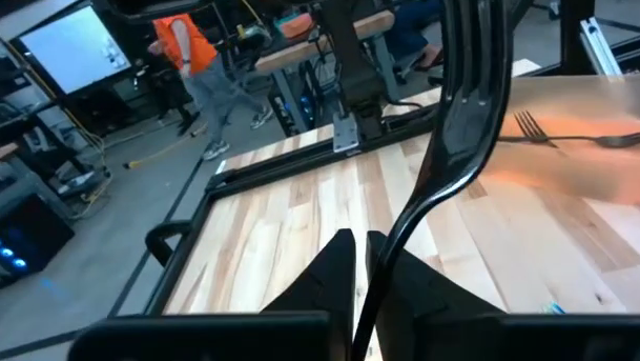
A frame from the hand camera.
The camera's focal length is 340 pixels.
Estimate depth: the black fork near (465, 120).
Roughly 8 cm.

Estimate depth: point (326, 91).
Roughly 297 cm.

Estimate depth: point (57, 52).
Roughly 416 cm.

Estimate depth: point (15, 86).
Roughly 331 cm.

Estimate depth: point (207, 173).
Roughly 305 cm.

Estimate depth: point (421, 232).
Roughly 44 cm.

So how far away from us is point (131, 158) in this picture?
Somewhere near 430 cm.

